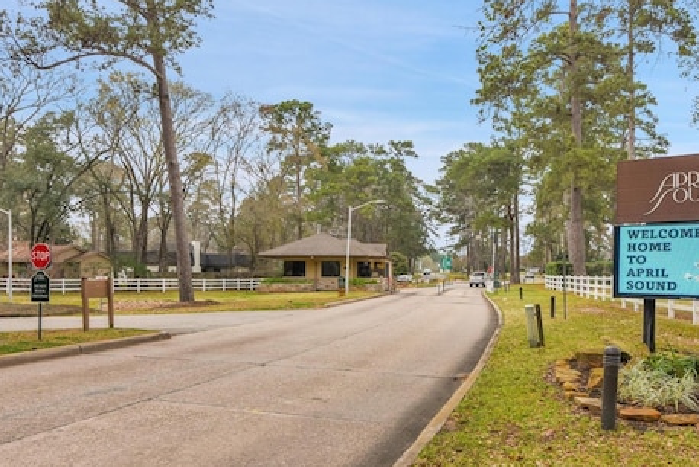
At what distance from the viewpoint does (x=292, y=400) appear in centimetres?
716

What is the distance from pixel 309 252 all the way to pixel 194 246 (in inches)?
719

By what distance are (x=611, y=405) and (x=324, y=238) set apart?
4739cm

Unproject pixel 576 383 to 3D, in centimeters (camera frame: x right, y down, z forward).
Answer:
(300, 199, 678)

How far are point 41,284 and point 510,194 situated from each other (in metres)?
58.0

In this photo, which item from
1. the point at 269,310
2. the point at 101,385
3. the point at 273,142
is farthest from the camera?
the point at 273,142

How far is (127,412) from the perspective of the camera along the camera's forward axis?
6599mm

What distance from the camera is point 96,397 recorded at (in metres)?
7.41

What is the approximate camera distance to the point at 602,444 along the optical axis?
4601mm

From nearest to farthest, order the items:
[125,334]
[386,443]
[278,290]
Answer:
[386,443] < [125,334] < [278,290]

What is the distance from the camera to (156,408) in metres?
6.80

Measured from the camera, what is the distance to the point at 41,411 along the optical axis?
6.71 metres

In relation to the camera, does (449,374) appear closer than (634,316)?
Yes

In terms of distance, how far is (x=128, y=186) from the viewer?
178 ft

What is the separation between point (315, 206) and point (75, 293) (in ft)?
97.2

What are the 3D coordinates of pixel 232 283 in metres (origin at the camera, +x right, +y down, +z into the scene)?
(-10.54, 4.62, 50.58)

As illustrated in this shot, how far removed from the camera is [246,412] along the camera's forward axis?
6552 mm

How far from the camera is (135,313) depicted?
23.3 m

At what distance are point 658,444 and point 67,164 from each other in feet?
174

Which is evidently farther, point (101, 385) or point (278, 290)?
point (278, 290)

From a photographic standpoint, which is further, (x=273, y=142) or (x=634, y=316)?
(x=273, y=142)

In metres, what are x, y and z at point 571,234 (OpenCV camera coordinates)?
(12.47, 0.03, 29.38)

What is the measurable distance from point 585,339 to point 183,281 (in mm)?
21208
